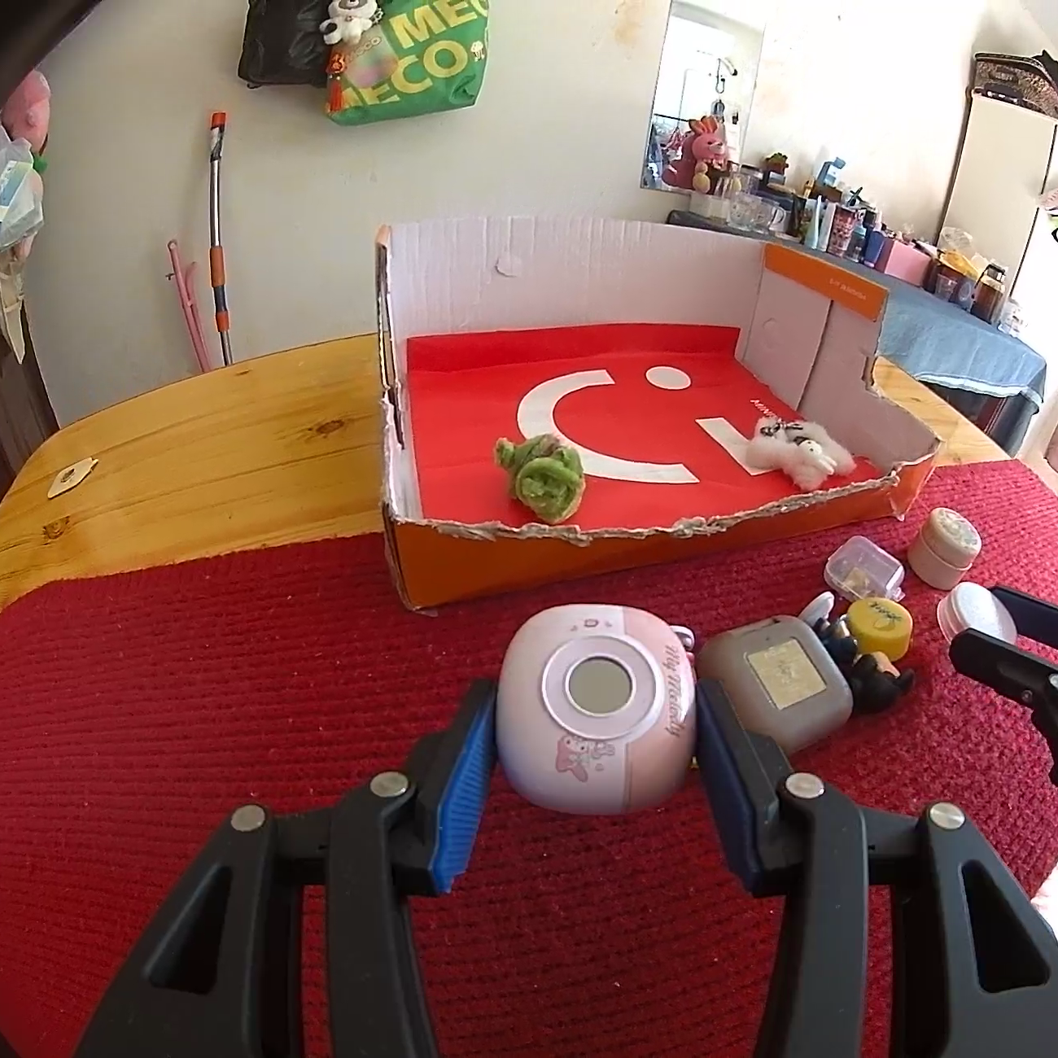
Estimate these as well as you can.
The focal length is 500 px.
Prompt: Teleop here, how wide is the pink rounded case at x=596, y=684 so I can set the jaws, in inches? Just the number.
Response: 1.7

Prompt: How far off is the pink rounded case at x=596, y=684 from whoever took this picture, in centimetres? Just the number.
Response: 10.4

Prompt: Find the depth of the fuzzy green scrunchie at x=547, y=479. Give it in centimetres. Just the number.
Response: 19.5

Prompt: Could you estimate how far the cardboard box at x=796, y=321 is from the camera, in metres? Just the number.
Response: 0.312

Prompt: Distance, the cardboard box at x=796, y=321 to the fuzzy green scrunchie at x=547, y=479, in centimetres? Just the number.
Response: 24.8

